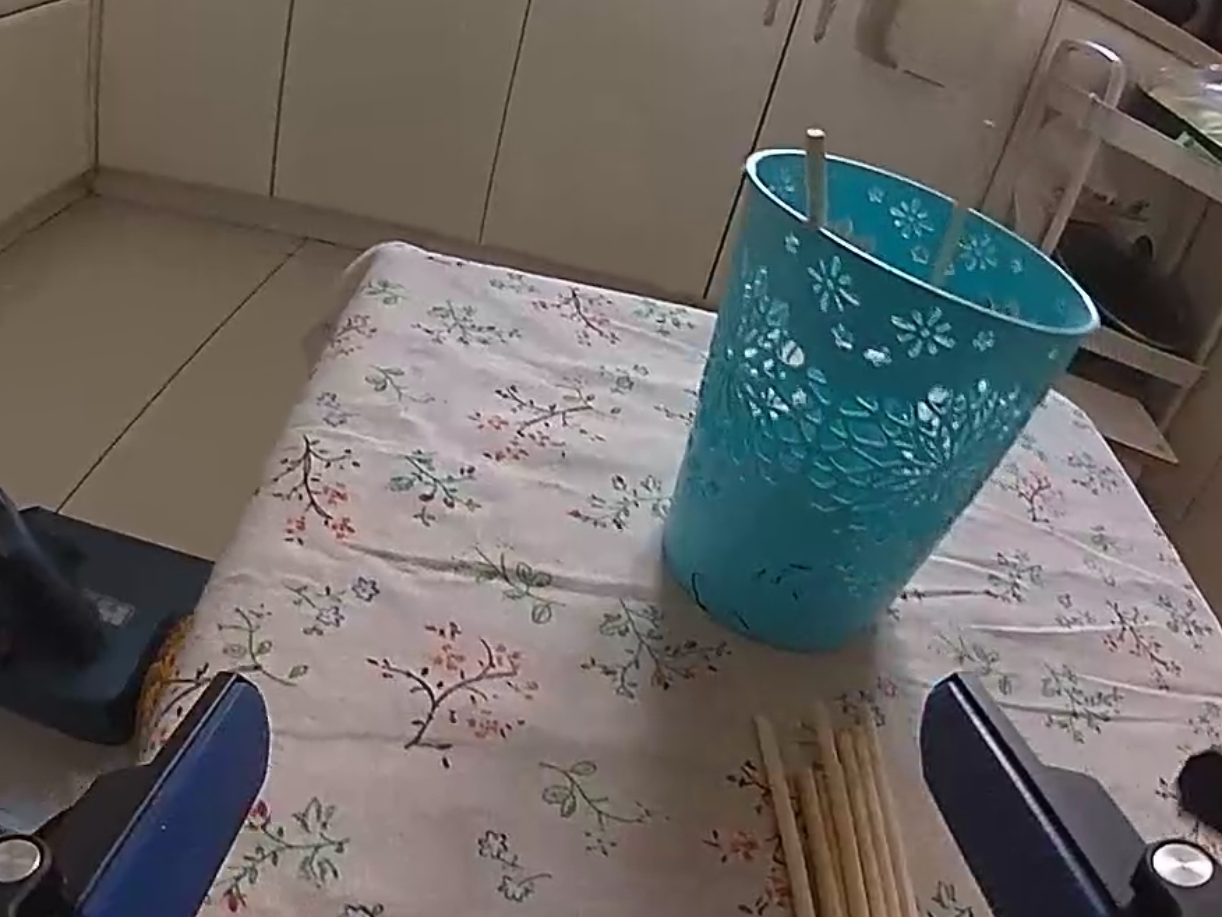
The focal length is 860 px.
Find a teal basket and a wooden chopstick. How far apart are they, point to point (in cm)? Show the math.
Teal basket: pixel (862, 398), depth: about 25.2 cm
Wooden chopstick: pixel (808, 789), depth: about 26.7 cm
Gap across the image: about 13.0 cm
Depth gap = 26.7 - 25.2 = 1.5 cm
Straight-line distance = sqrt(gap across the image^2 + depth gap^2) = sqrt(13.0^2 + 1.5^2) = 13.1 cm
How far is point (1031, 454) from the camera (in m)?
0.495
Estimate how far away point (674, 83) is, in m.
1.174
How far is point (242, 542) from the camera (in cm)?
29.8
